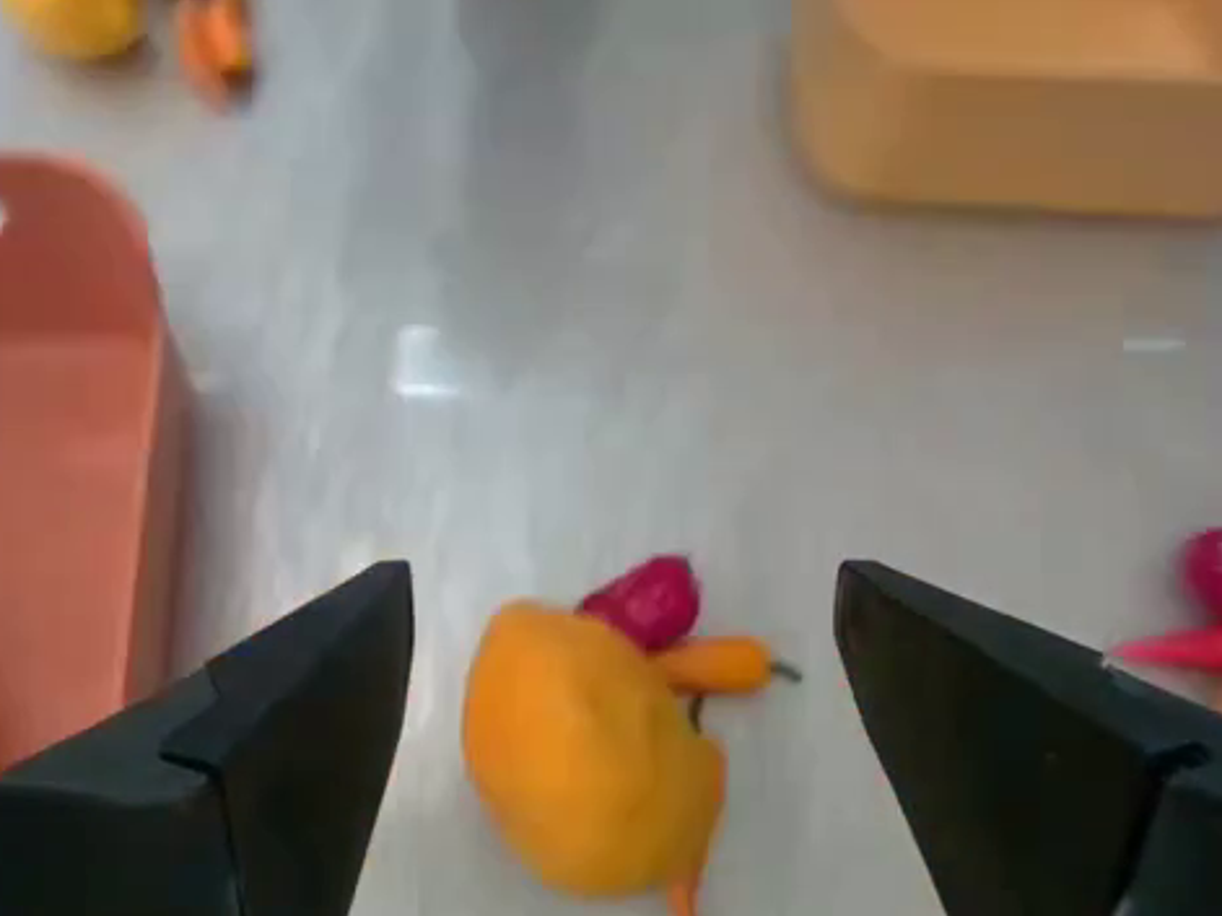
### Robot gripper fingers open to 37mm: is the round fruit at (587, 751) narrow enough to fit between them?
No.

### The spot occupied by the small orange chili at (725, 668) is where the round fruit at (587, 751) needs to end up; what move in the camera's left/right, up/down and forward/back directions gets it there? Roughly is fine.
Right by 42mm, then up by 7mm, then forward by 50mm.

